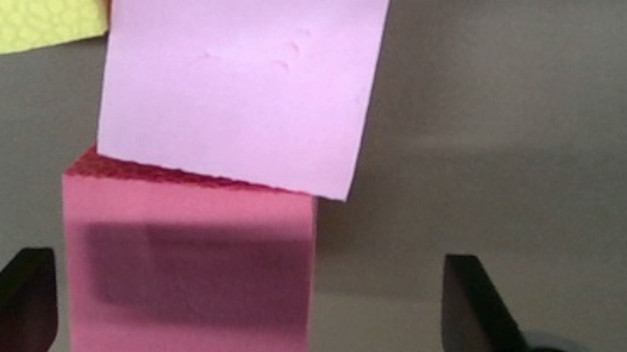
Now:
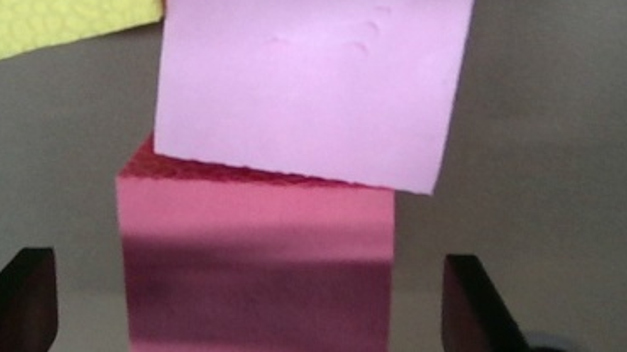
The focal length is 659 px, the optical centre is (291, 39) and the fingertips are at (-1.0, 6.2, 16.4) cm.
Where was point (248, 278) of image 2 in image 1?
[180, 272]
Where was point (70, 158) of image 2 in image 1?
[32, 156]
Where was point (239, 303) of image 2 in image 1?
[172, 295]
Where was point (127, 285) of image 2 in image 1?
[70, 274]
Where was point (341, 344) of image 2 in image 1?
[263, 337]
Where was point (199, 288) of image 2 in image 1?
[135, 280]
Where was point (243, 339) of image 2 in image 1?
[174, 328]
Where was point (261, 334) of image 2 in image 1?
[191, 324]
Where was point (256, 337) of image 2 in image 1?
[187, 327]
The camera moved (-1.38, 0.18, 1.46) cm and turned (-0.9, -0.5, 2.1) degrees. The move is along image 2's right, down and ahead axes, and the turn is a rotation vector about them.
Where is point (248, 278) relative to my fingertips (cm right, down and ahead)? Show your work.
Match in image 1: (180, 272)
Lens distortion: small
Without the rotation = (180, 272) rotated by (0.9, 0.5, -2.1) degrees = (195, 264)
Shift in x = 195 - 248 = -53 px
Pixels from centre = 195 - 291 = -96 px
Depth = (focal length * move right - pixels from centre * move ahead) / shift = (659 * (-1.38) - (-96) * 1.46) / (-53) = (-909.42 - (-140.16)) / (-53) = -769.26 / (-53) = 14.5 cm
Right of the camera = (x - centre x) * depth / focal length = (248 - 291) * 14.5 / 659 = -0.9 cm
Down from the camera = (y - centre y) * depth / focal length = (278 - 39) * 14.5 / 659 = 5.3 cm
From the fingertips = (right, down, depth) - fingertips = (-0.9, 5.3, 14.5) - (-1.0, 6.2, 16.4) = (0.1, -0.9, -1.9) cm
Is that point where the fingertips would close? maybe
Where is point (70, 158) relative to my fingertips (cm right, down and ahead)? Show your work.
Match in image 1: (32, 156)
Lens distortion: small
Without the rotation = (32, 156) rotated by (0.9, 0.5, -2.1) degrees = (44, 154)
Shift in x = 44 - 70 = -26 px
Pixels from centre = 44 - 291 = -247 px
Depth = (focal length * move right - pixels from centre * move ahead) / shift = (659 * (-1.38) - (-247) * 1.46) / (-26) = (-909.42 - (-360.62)) / (-26) = -548.8 / (-26) = 21.1 cm
Right of the camera = (x - centre x) * depth / focal length = (70 - 291) * 21.1 / 659 = -7.1 cm
Down from the camera = (y - centre y) * depth / focal length = (158 - 39) * 21.1 / 659 = 3.8 cm
From the fingertips = (right, down, depth) - fingertips = (-7.1, 3.8, 21.1) - (-1.0, 6.2, 16.4) = (-6.1, -2.4, 4.7) cm
Is that point where the fingertips would close? no
